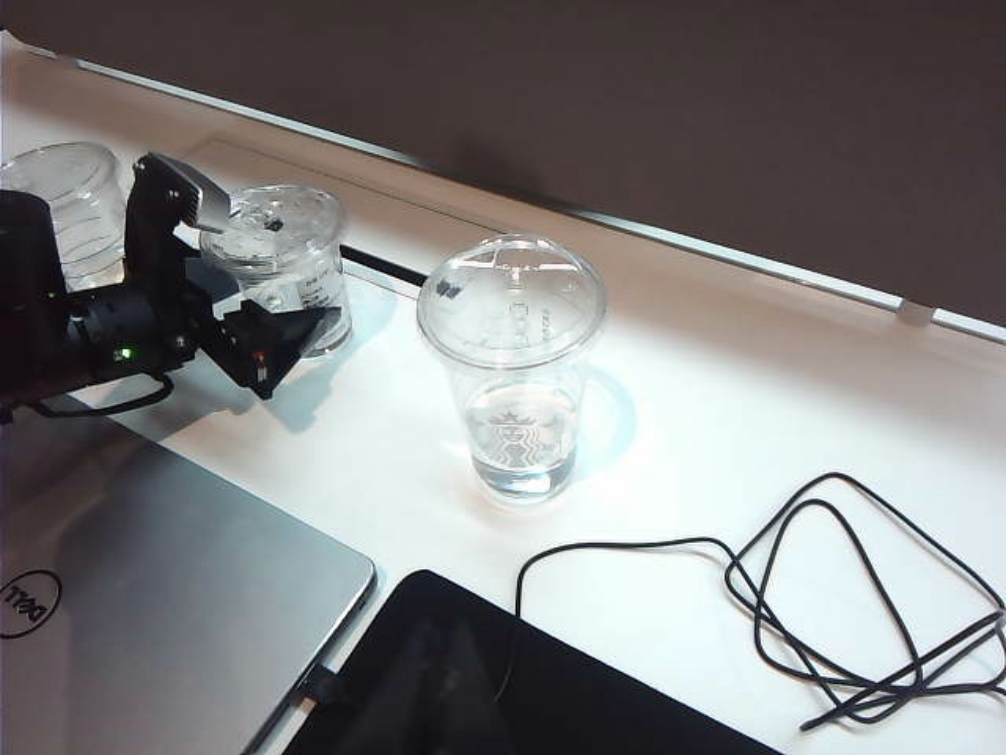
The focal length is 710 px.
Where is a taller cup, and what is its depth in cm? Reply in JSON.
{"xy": [511, 310], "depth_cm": 35.0}
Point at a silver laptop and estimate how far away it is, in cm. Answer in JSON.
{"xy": [168, 606], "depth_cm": 39.2}
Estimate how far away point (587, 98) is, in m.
0.533
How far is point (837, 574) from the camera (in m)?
0.402
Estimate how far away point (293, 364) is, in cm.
47.5
